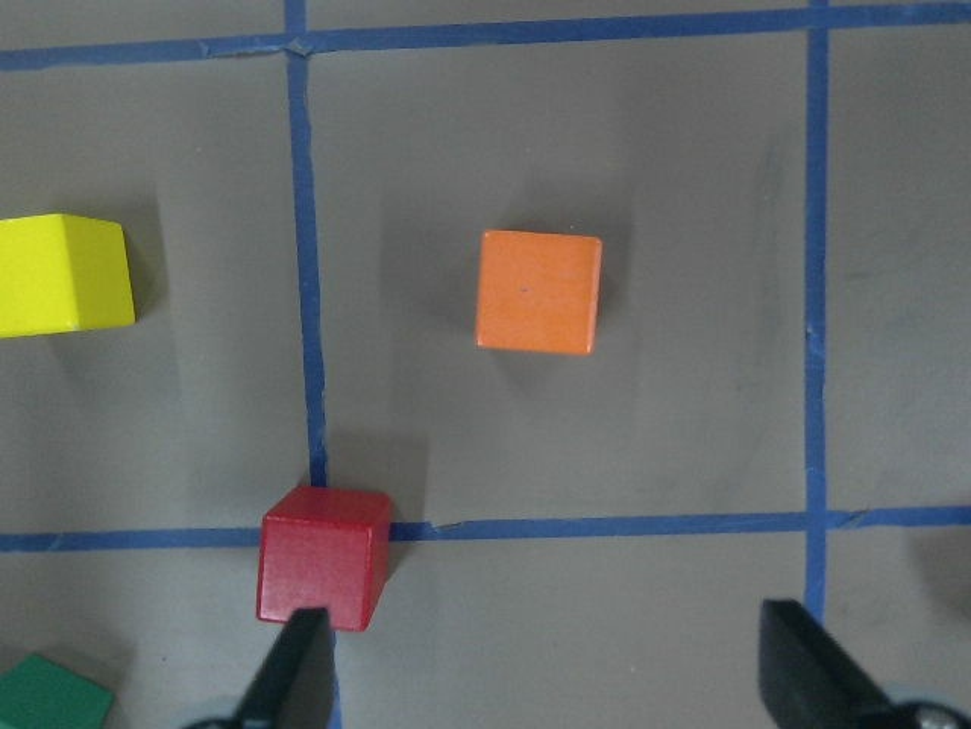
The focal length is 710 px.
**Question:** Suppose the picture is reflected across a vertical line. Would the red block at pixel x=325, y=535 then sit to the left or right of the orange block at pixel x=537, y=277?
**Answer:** right

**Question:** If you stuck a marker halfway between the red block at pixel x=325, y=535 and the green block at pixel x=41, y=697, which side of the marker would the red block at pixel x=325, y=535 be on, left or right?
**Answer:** right

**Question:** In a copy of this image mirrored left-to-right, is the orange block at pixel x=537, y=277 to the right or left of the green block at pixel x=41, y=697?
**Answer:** left

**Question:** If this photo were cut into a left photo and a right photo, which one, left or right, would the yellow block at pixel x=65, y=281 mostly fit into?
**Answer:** left

